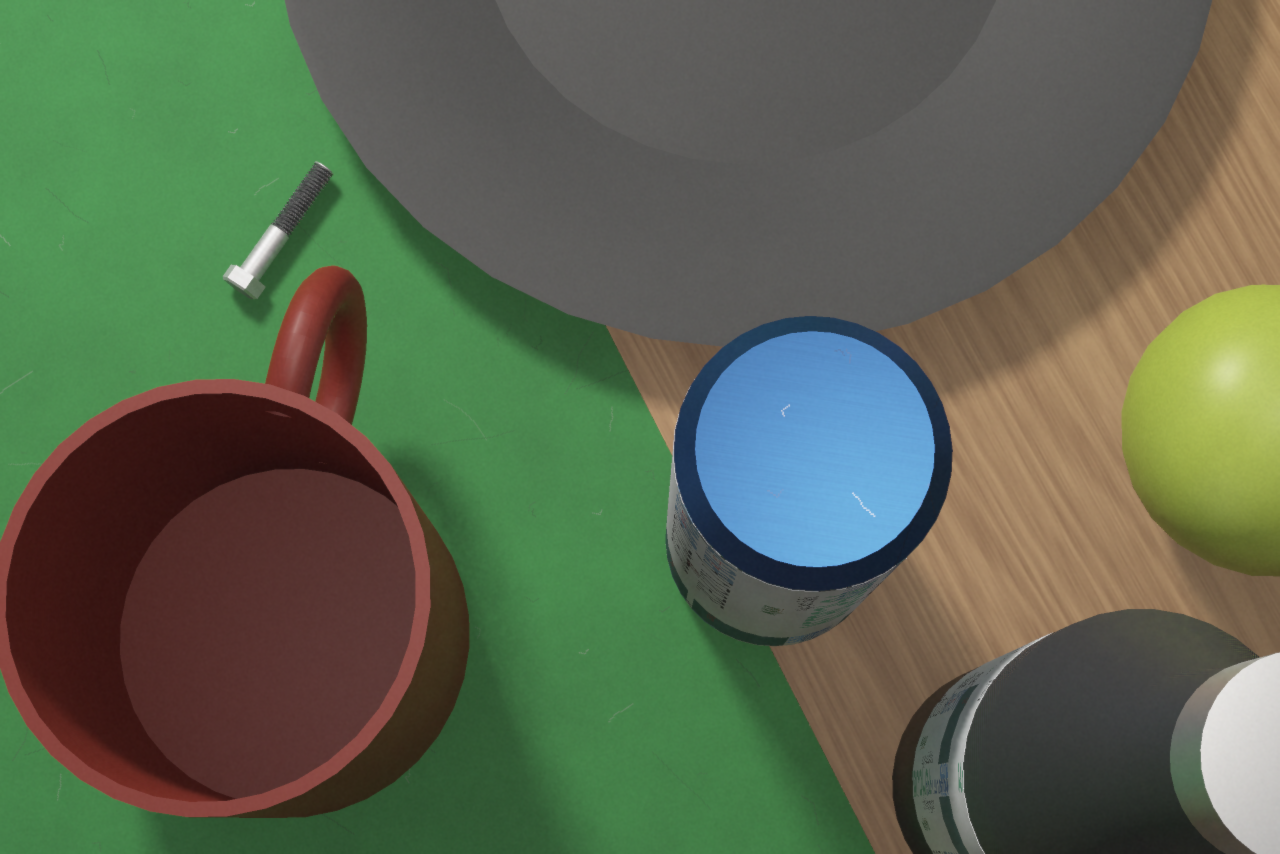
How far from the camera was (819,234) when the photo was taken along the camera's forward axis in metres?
0.528

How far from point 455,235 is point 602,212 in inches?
1.50

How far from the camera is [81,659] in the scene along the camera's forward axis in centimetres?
47.7

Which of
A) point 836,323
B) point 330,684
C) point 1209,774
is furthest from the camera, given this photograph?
point 330,684

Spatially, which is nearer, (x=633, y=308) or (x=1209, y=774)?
(x=1209, y=774)

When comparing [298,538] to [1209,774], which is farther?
[298,538]

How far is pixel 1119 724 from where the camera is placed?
338 mm

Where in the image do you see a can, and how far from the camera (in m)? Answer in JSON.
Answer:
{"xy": [802, 477], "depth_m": 0.392}

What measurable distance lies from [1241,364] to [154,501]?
0.255 m

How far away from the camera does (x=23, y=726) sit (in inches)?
20.35

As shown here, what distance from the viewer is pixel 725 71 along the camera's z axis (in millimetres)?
543

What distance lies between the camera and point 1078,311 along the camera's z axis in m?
0.536

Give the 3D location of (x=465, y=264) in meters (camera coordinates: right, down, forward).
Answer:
(-0.045, -0.042, 0.539)

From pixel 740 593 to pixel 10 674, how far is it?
0.148m

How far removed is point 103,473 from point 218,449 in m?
0.038

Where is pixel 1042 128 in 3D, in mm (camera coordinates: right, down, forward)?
(102, -76, 531)

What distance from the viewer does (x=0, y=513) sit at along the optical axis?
0.527m

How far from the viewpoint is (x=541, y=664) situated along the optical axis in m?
0.520
